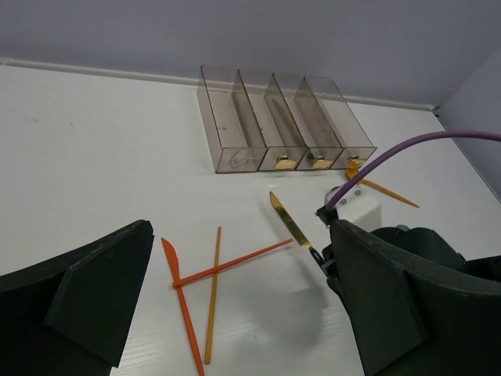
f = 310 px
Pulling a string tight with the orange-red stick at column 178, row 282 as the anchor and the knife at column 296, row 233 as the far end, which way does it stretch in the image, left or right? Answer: right
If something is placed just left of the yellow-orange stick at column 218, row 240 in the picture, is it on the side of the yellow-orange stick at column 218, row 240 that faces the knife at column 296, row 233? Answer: no
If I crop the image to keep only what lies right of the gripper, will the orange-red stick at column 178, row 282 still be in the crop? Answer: no
